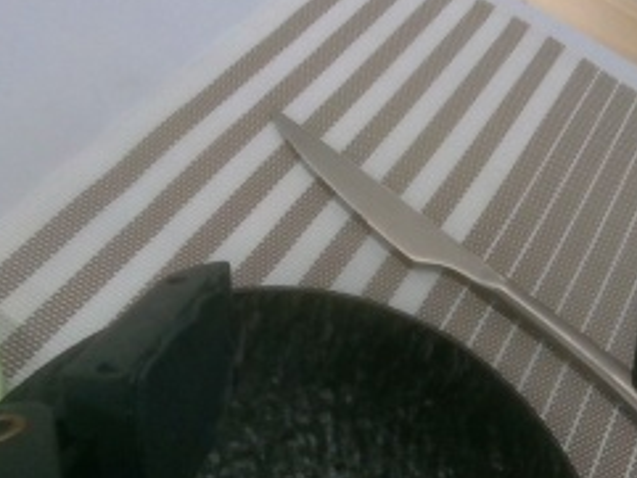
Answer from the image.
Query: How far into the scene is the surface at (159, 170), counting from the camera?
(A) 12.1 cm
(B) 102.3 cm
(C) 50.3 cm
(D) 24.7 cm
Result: D
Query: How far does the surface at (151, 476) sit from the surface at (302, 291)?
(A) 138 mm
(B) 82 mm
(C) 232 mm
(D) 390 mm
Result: A
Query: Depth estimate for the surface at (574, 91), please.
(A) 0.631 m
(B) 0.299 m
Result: B
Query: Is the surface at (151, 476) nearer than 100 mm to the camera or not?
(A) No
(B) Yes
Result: B
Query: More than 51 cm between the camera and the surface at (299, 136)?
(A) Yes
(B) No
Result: B
